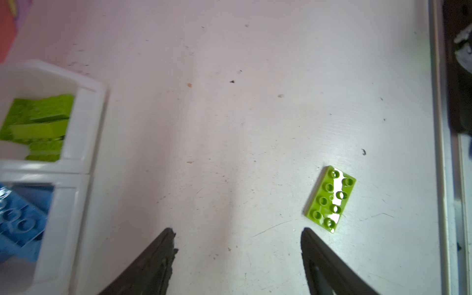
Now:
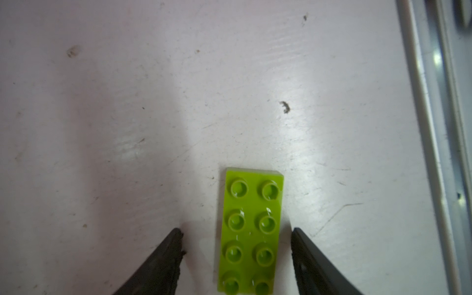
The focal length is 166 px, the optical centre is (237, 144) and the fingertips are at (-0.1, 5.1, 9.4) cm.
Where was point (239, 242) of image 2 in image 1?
[326, 198]
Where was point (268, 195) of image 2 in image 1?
[347, 183]
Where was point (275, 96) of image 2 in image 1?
[360, 145]
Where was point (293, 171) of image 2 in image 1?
[360, 183]
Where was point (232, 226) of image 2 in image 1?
[327, 188]
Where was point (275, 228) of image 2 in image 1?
[345, 201]
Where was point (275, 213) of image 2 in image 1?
[347, 194]
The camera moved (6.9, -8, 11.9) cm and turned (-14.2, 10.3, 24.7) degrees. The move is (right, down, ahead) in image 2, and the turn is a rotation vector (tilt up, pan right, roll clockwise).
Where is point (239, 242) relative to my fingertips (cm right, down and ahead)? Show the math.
Match in image 1: (326, 198)
Lens distortion: small
Without the rotation = (326, 198) rotated by (14.2, -10.3, -24.7) degrees = (294, 122)
Parallax in y = 122 - 242 = -120 px
Pixels from centre = 122 - 144 = -22 px
Depth = (focal length * move down - pixels from centre * move ahead) / parallax = (166 * (-8) - (-22) * 11.9) / (-120) = (-1328 - (-261.8)) / (-120) = -1066.2 / (-120) = 8.9 cm
Right of the camera ≈ 0.1 cm
Down from the camera ≈ 4.9 cm
Offset = (right, down, depth) - fingertips = (0.1, 4.9, 8.9) - (-0.1, 5.1, 9.4) = (0.2, -0.2, -0.5) cm
Between the fingers? yes
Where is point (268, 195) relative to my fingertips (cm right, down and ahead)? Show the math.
Match in image 1: (347, 183)
Lens distortion: small
Without the rotation = (347, 183) rotated by (14.2, -10.3, -24.7) degrees = (307, 102)
Parallax in y = 102 - 195 = -93 px
Pixels from centre = 102 - 144 = -42 px
Depth = (focal length * move down - pixels from centre * move ahead) / parallax = (166 * (-8) - (-42) * 11.9) / (-93) = (-1328 - (-499.8)) / (-93) = -828.2 / (-93) = 8.9 cm
Right of the camera = (x - centre x) * depth / focal length = (268 - 237) * 8.9 / 166 = 1.7 cm
Down from the camera = (y - centre y) * depth / focal length = (195 - 144) * 8.9 / 166 = 2.7 cm
Offset = (right, down, depth) - fingertips = (1.7, 2.7, 8.9) - (-0.1, 5.1, 9.4) = (1.8, -2.4, -0.5) cm
Between the fingers? no
